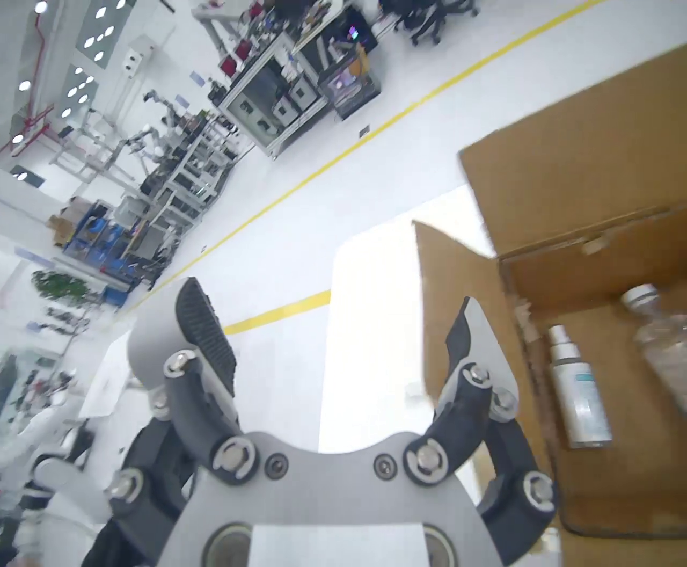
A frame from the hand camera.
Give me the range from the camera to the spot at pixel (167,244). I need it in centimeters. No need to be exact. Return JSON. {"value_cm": 483}
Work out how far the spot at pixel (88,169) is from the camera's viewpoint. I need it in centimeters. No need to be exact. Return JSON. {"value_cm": 439}
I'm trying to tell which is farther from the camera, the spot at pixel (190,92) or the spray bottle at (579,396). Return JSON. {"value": "spot at pixel (190,92)"}
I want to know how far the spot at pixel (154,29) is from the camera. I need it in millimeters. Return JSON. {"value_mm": 4699}
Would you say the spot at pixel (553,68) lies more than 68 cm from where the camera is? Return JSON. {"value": true}
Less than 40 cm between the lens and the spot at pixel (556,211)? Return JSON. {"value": true}
